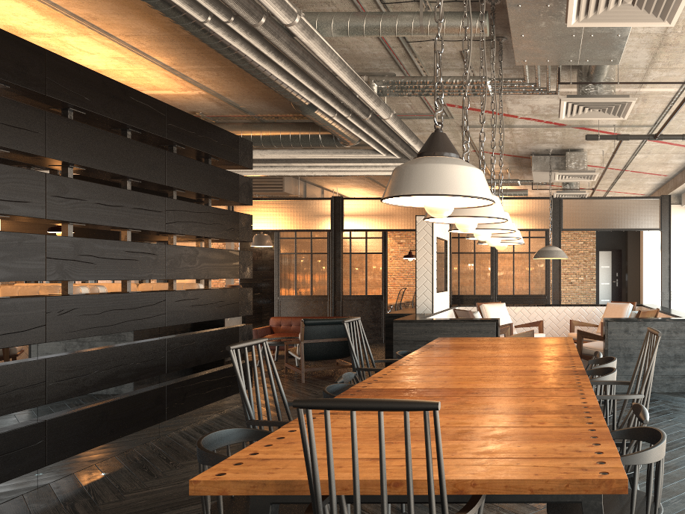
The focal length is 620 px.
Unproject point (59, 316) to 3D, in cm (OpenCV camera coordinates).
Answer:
(-171, 39, 476)

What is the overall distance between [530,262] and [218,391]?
704 cm

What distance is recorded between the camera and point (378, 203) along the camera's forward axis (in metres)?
11.6

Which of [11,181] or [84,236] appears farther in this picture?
[84,236]

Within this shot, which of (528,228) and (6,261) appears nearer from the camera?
(6,261)

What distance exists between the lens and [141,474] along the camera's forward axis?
4.74 m

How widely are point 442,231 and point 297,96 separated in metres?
3.85

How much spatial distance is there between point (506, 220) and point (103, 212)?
134 inches

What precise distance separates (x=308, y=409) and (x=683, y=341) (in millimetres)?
5895

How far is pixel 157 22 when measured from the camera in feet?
16.6

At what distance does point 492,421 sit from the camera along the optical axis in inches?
86.1

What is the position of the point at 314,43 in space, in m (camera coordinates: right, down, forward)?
(-0.14, -1.27, 4.00)

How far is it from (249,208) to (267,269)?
6882 millimetres

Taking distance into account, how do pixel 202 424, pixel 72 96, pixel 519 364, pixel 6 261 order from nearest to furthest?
pixel 519 364, pixel 6 261, pixel 72 96, pixel 202 424

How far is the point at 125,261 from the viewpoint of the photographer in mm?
5368

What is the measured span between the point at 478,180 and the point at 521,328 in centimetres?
858

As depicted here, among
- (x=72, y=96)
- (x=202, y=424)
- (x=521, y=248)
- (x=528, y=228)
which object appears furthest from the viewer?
(x=521, y=248)

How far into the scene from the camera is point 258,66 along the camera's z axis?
4900mm

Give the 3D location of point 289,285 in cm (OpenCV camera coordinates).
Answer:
(-96, 57, 1319)

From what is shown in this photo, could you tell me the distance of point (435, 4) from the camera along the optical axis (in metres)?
4.14

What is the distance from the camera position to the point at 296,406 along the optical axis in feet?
5.17

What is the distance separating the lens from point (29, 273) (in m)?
4.55

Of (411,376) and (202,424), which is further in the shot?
(202,424)
